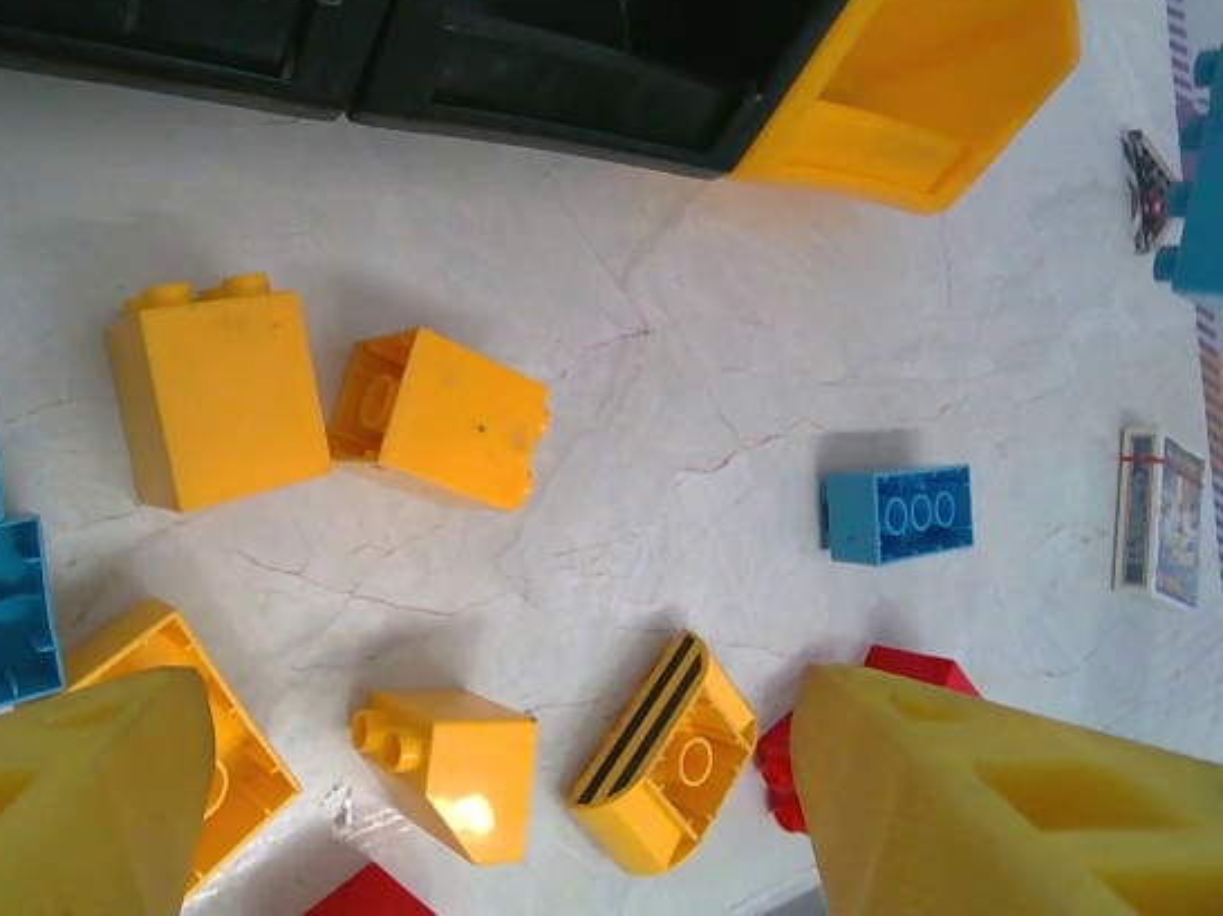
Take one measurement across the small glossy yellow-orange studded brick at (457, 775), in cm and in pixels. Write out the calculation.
True span ≈ 3.8 cm
Endpoints: (369, 764), (531, 785)
Span in the image = √((531 - 369)² + (785 - 764)²) = 163 px
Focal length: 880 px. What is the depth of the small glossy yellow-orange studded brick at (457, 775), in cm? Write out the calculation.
Depth = focal length · true span / span in the image = 880 · 3.8 / 163 = 20.5 cm
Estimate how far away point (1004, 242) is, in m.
0.411
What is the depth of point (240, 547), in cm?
19.9
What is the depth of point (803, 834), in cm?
30.3
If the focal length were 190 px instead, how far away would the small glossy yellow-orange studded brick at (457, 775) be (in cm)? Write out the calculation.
Depth = focal length · true span / span in the image = 190 · 3.8 / 163 = 4.4 cm
